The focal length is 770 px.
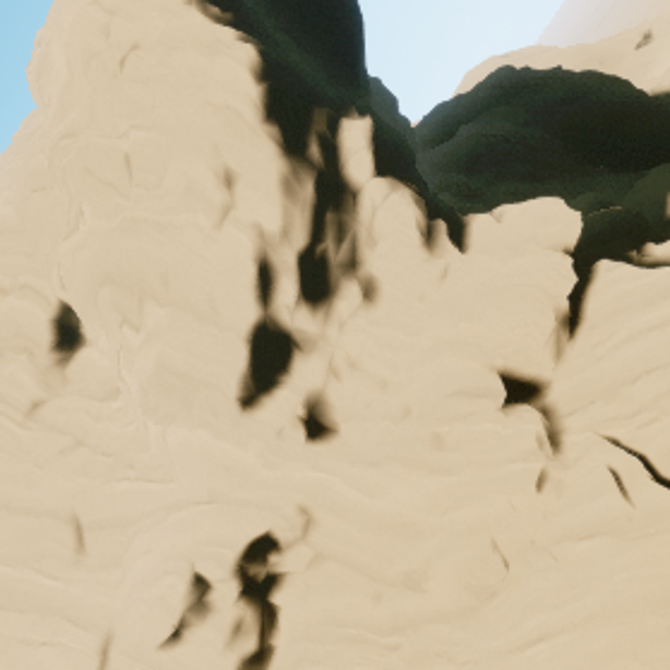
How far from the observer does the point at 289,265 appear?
23.8 m

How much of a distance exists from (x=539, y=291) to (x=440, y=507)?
698 centimetres

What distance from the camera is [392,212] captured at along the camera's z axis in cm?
2458

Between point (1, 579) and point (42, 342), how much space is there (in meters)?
8.85

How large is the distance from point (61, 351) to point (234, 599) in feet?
39.7

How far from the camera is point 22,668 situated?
26.4m

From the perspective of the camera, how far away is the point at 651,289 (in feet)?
70.5

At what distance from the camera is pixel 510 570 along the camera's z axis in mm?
20725

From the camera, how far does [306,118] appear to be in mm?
24274

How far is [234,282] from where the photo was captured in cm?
2328

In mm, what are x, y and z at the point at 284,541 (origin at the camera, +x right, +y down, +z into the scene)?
(-1585, 6345, 23906)

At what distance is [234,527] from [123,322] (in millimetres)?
7447

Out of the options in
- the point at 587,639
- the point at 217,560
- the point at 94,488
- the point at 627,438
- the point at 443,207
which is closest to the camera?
the point at 587,639

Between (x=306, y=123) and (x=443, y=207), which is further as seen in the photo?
(x=443, y=207)

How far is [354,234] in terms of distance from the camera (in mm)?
24752

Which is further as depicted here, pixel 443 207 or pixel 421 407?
pixel 443 207

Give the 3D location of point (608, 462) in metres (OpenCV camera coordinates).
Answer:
(7.07, 3.25, 20.01)

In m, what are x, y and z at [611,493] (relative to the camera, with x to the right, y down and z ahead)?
(6.85, 3.90, 19.24)

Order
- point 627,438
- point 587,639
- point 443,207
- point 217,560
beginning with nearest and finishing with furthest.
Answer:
point 587,639
point 627,438
point 217,560
point 443,207

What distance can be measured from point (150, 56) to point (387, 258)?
9.94 metres

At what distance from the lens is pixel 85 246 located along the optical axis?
25.6 meters

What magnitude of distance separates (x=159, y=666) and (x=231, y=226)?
14.4 metres

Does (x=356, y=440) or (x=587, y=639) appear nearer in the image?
(x=587, y=639)
